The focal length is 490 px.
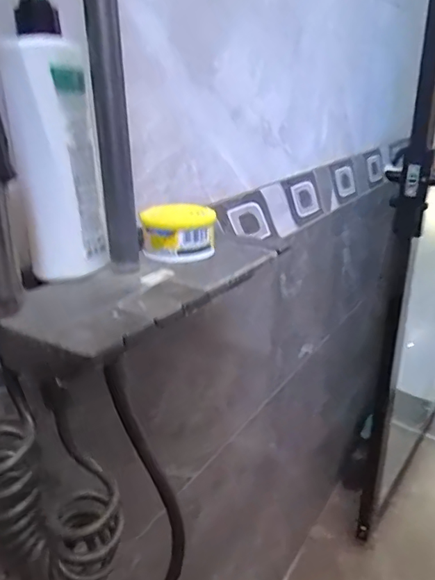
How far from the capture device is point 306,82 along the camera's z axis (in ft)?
2.61

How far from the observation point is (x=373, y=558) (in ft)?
4.32

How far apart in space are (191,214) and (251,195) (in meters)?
0.29

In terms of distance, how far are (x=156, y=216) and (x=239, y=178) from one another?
27.7cm

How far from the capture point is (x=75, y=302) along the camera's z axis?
1.116ft

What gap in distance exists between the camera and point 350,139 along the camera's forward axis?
1018 mm

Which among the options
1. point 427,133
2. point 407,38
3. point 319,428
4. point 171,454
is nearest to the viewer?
point 171,454

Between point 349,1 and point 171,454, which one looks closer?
point 171,454

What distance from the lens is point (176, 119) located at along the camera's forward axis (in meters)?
0.53

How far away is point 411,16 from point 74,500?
1152 mm

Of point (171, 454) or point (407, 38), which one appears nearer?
point (171, 454)

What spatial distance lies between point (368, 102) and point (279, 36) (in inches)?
16.56

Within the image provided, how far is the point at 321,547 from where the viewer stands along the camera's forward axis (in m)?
1.33

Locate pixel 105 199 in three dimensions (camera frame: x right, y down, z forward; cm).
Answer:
(-9.1, -7.3, 39.4)

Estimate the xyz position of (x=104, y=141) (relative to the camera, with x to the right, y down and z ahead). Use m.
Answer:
(-0.086, -0.114, 0.371)

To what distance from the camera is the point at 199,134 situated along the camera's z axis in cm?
57.8

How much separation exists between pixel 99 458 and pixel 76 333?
0.30m

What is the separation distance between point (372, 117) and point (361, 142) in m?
0.07

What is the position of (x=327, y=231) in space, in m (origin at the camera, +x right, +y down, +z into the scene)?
(0.231, -0.123, 1.024)

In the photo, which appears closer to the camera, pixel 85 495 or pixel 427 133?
pixel 85 495

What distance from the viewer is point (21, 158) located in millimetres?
432

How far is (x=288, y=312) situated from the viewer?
914mm

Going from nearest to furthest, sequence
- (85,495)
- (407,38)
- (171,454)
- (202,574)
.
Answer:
1. (85,495)
2. (171,454)
3. (202,574)
4. (407,38)
